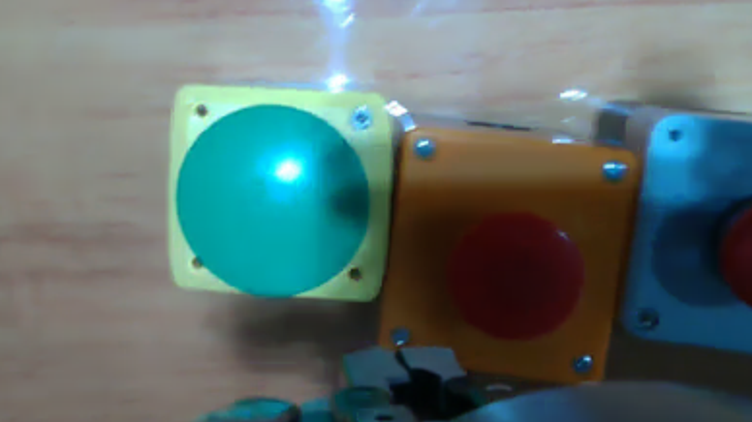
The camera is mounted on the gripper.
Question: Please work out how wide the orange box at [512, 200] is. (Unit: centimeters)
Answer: 6.6

